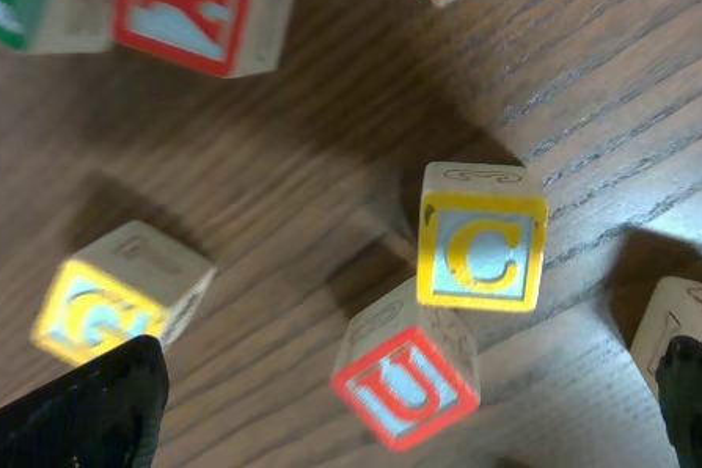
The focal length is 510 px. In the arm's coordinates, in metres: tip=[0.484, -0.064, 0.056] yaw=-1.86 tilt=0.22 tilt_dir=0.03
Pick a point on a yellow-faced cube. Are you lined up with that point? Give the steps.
Yellow-faced cube: at (482, 230)
Spot straight below the gripper: (413, 291)
Gap right in the image ≈ 0.017 m
Gap up in the image ≈ 0.017 m
Image right, in the arm's axes = (cos(yaw), sin(yaw)) = (cos(-1.86), sin(-1.86)) = (-0.285, -0.958)
Image up, in the arm's axes = (-sin(yaw), cos(yaw)) = (0.958, -0.285)
Move = gap right × image right + gap up × image up = 0.017 × (-0.285, -0.958) + 0.017 × (0.958, -0.285) = (0.011, -0.021) m
New position = tip + move = (0.484, -0.064) + (0.011, -0.021) = (0.495, -0.085) m
Length of the move = √(0.011² + (-0.021)²) = 0.024 m
Lined up (within 0.02 m)? 0.024 ≥ 0.02, so no
